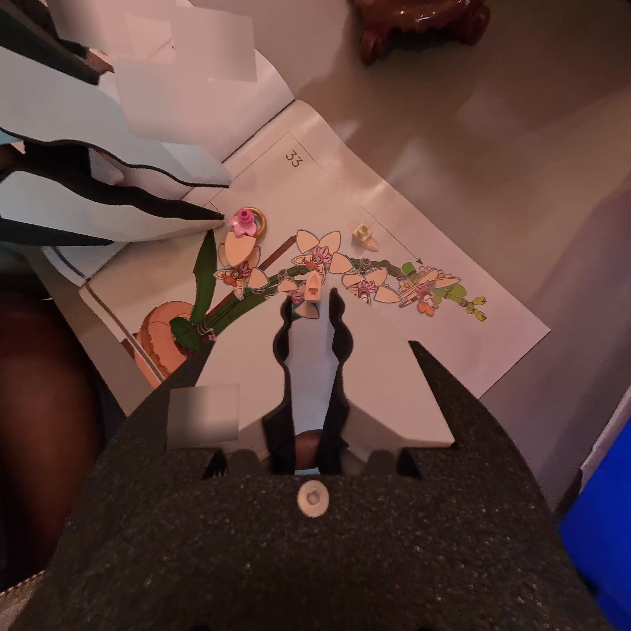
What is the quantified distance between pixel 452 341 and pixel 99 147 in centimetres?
18.0

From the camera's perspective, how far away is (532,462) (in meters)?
0.125

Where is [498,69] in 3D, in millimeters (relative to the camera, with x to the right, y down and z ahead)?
(108, -145, 156)

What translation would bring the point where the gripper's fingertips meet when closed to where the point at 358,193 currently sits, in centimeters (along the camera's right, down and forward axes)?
(2.7, -6.1, 1.0)

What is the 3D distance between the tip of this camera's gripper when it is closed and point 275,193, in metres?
0.068

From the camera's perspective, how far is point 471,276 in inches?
5.54

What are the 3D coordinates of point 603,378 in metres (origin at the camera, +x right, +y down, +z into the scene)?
(0.138, 0.030, 0.127)

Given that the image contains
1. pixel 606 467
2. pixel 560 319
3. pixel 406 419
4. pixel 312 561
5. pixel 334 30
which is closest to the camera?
pixel 312 561

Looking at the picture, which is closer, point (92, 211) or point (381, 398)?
point (381, 398)

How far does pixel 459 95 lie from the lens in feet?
0.513

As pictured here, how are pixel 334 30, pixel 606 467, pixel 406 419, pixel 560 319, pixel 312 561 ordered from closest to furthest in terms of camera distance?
pixel 312 561 < pixel 406 419 < pixel 606 467 < pixel 560 319 < pixel 334 30

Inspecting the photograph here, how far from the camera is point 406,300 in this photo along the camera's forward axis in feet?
0.468

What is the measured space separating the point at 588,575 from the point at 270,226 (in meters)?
0.200

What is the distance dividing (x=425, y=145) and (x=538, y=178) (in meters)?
0.063

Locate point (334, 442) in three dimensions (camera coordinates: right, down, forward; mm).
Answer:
(9, 61, 126)

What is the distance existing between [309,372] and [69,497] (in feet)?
0.507

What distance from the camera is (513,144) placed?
0.149 meters

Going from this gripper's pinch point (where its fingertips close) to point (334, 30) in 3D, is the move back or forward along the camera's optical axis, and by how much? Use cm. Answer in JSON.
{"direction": "forward", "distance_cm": 2.8}

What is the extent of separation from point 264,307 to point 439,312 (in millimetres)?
91

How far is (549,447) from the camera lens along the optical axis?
125mm

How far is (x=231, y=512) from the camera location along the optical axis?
0.047 m

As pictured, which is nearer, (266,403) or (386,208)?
(266,403)

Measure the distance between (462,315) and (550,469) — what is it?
8.1cm

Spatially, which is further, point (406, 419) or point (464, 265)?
point (464, 265)

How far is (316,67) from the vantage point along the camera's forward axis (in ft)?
0.553

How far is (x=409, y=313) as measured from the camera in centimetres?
14.1

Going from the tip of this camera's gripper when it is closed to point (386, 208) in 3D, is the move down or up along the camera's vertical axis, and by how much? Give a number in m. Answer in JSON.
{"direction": "up", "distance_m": 0.051}
